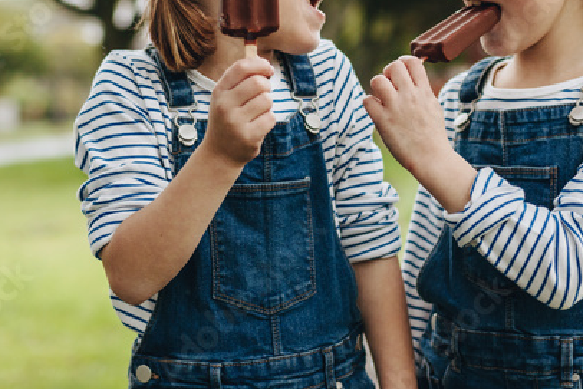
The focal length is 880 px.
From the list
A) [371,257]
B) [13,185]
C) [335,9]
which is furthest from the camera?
[13,185]

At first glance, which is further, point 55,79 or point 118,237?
point 55,79

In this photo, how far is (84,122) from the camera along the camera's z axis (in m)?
1.56

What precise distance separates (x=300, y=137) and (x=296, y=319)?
0.33m

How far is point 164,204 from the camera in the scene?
1.39 metres

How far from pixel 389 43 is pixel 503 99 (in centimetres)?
1672

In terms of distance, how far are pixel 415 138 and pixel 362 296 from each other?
38 centimetres

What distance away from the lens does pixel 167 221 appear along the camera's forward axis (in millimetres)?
1392

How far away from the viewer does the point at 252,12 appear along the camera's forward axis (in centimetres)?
134

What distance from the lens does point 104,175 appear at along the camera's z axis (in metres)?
1.49

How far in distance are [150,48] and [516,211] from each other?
0.74m

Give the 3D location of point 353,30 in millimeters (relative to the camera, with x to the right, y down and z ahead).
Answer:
(1203, -3156, 16707)

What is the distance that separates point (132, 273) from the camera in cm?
144

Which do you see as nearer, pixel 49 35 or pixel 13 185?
pixel 13 185

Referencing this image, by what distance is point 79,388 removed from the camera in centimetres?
490

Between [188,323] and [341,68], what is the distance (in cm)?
59

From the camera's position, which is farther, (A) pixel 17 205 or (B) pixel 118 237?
(A) pixel 17 205

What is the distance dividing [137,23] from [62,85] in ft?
175

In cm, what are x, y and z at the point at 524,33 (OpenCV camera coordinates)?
(44, -30, 163)

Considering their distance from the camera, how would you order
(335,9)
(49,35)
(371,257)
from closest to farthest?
(371,257), (335,9), (49,35)

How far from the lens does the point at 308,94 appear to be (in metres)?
1.67

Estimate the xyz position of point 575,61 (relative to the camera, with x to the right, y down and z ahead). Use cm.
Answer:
(55, -26, 168)

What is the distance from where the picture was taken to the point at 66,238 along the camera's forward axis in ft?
31.3
